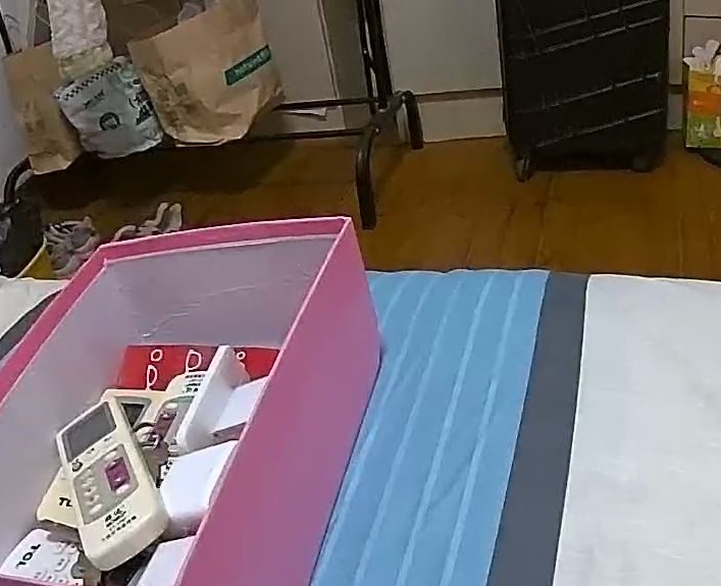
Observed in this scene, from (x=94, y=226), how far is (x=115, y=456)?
150.2cm

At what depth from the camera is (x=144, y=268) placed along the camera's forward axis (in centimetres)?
55.1

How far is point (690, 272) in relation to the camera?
1304 millimetres

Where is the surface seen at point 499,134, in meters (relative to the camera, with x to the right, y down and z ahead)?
(0.333, -0.403, 1.850)

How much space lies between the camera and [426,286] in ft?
2.001

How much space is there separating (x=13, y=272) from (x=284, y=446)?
104.4 centimetres

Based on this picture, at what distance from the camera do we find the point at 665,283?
56.0 centimetres

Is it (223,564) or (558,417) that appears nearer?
(223,564)

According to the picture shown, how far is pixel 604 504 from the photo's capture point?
0.383 meters

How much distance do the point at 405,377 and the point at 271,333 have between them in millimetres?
108

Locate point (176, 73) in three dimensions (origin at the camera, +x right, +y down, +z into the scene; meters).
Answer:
(-0.411, -0.489, 1.601)

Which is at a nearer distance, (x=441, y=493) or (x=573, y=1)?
(x=441, y=493)

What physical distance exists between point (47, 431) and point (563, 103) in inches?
53.35

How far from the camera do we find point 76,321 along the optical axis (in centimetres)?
52.2

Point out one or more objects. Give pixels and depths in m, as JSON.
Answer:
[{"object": "pink cardboard box", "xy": [288, 478], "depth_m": 0.369}]

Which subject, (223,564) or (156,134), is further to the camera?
(156,134)

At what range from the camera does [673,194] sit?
1541mm

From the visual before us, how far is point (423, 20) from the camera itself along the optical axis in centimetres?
171.1
